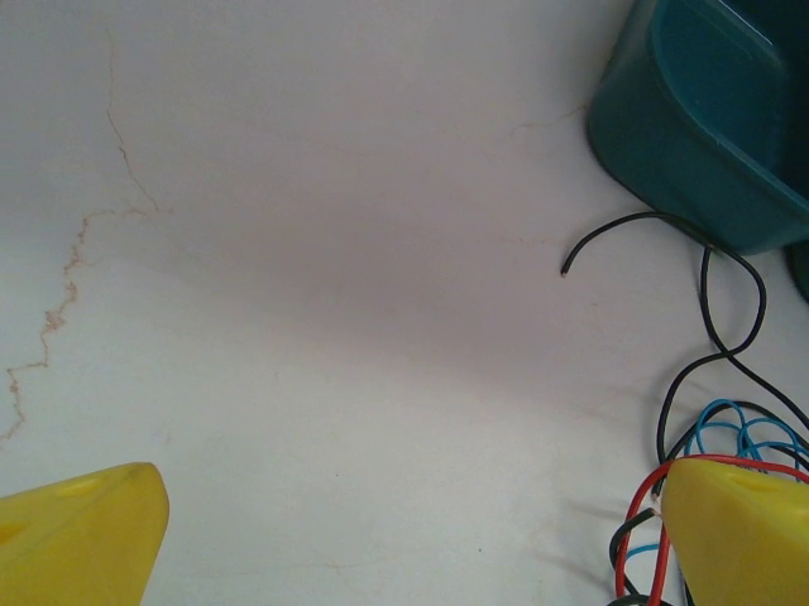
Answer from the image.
How much further along its pointing direction must the tool tip go to reach the level of the teal bin at (698, 116), in centimeters? Digits only.

17.4

What's the sideways correction so the jaws line up with the teal bin at (698, 116), in centimeters? Digits only. Use signs: + is right.

13.3

wrist cam: the teal bin at (698, 116) above or below the jaws' center line, how far
[centimeters] Digits only. Count down as positive.

-5.1

